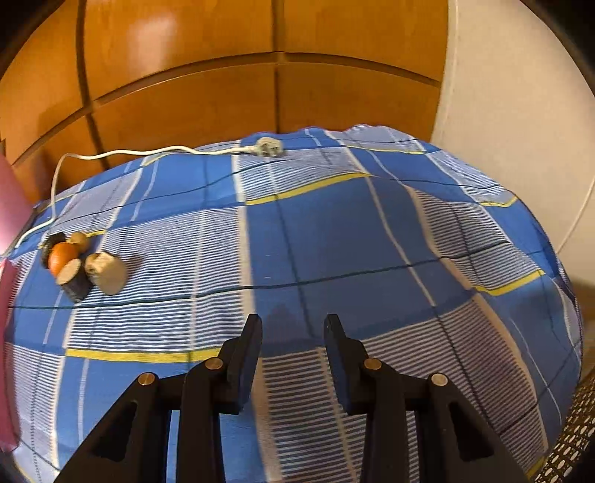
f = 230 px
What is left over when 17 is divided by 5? A remainder of 2
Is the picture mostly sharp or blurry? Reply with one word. Sharp
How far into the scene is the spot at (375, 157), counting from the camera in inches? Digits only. 12.5
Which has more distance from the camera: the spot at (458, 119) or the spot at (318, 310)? spot at (458, 119)
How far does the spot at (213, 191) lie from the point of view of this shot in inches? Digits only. 9.7
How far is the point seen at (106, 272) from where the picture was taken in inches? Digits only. 5.4
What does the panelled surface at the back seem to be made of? Varnished wood
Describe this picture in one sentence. Two black gripper fingers reach over a bed with a blue checked cover, where a few small objects and a white cord lie towards the left.
